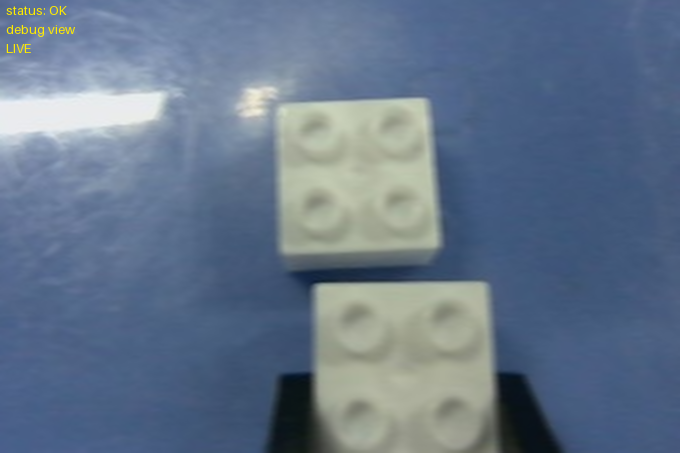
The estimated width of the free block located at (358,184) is 3.1 centimetres.
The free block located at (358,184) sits 16.0 centimetres from the camera.
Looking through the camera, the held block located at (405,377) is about 14.4 centimetres away.
